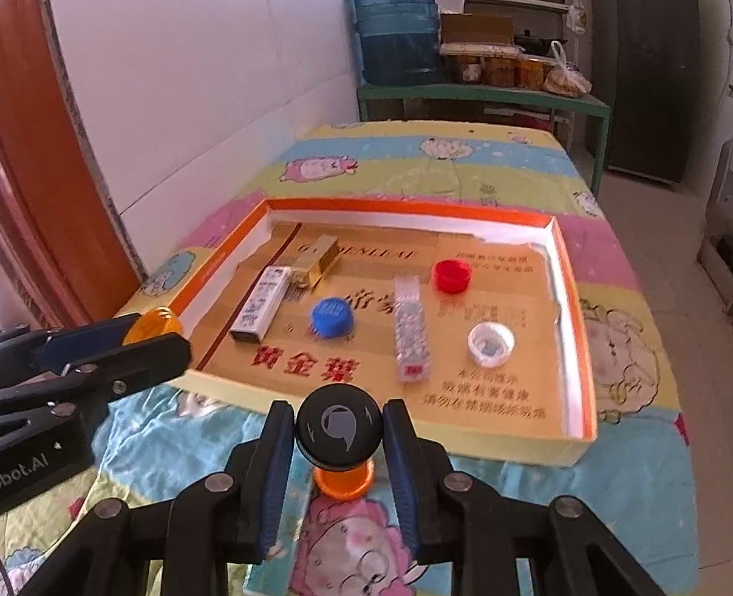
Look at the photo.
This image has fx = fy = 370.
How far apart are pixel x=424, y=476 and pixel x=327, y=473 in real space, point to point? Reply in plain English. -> It's about 119 mm.
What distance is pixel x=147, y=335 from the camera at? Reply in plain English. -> 144 mm from the camera.
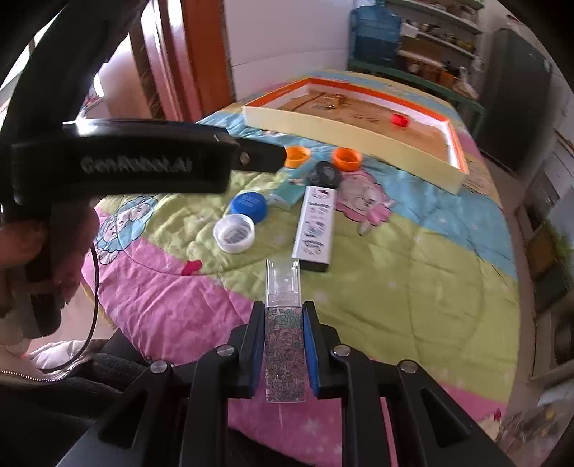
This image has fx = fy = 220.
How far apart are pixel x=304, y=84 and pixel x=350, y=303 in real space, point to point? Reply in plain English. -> It's about 430 mm.
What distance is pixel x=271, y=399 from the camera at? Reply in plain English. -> 91 mm from the camera.
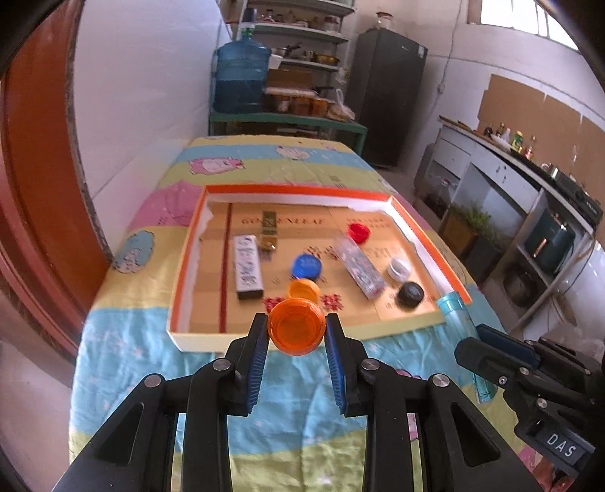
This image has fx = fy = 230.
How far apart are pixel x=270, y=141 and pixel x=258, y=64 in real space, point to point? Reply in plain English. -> It's about 611 mm.
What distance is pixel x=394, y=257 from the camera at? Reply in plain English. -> 268 mm from the camera.
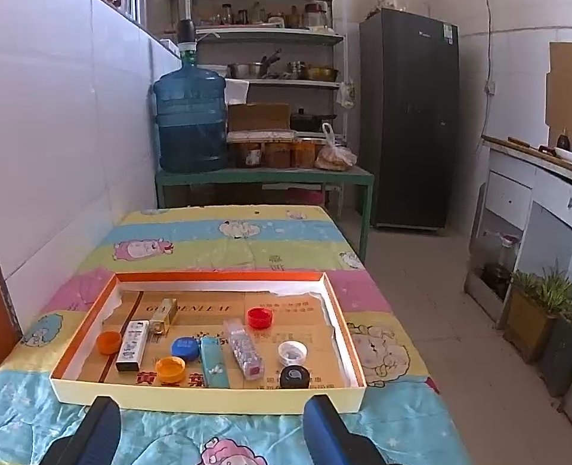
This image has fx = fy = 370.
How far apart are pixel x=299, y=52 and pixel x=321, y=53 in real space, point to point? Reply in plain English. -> It's about 167 mm.
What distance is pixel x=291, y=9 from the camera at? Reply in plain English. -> 2350 mm from the camera.
